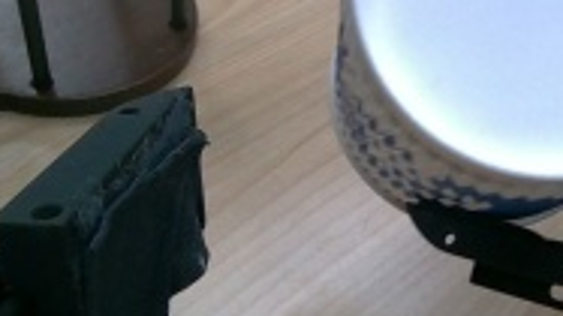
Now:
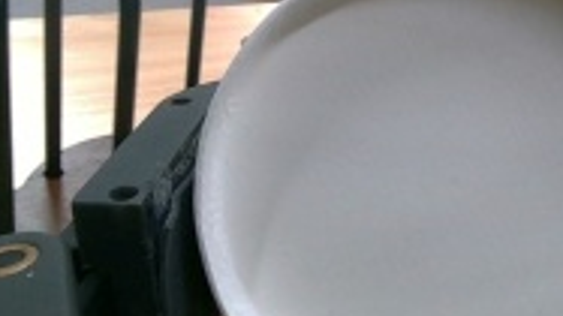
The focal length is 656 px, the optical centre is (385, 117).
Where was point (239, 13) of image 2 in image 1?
out of view
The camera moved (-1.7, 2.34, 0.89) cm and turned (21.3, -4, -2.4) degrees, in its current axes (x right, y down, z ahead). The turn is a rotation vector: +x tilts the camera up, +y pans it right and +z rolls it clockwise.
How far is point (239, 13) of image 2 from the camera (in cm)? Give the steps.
In image 1: out of view, so can't triangulate
Estimated depth ~ 53.6 cm
